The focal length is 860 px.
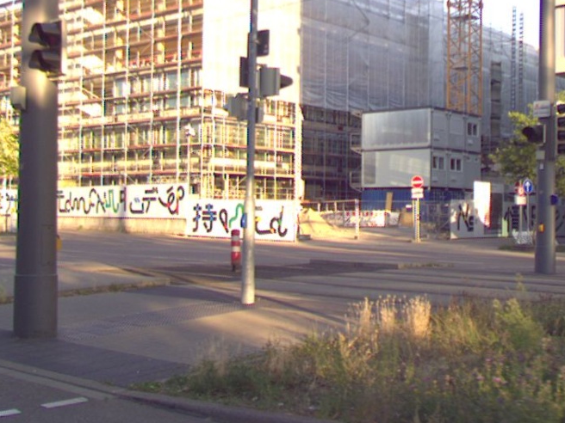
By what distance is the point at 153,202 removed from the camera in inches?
2063

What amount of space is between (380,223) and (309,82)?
19.3 meters

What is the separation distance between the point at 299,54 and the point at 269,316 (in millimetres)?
61478

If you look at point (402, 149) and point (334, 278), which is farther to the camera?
point (402, 149)

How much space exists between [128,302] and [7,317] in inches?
68.6

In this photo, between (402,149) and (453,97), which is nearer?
(402,149)

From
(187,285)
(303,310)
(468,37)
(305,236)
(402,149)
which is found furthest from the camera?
(468,37)

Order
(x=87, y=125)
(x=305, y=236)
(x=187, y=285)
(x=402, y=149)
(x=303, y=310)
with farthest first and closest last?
(x=87, y=125), (x=402, y=149), (x=305, y=236), (x=187, y=285), (x=303, y=310)

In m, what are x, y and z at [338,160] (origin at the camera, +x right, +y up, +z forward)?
(4.89, 4.34, 74.87)

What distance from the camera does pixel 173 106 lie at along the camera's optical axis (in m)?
67.7

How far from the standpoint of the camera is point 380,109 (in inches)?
3096

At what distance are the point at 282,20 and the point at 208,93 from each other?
9605mm

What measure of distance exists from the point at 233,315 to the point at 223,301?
4.30 feet

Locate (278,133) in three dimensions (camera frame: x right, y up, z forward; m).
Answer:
(-0.27, 6.23, 70.65)

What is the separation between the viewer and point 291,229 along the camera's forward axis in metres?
43.6

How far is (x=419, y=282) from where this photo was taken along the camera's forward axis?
610 inches

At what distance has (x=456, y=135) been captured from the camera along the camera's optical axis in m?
63.3

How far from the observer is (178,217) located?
1979 inches

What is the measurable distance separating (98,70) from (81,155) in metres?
9.22

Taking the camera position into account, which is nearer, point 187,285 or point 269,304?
point 269,304

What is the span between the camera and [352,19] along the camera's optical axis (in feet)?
247

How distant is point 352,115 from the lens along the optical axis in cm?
7541

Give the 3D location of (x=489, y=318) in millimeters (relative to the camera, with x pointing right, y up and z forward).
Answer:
(2193, -1100, 9012)
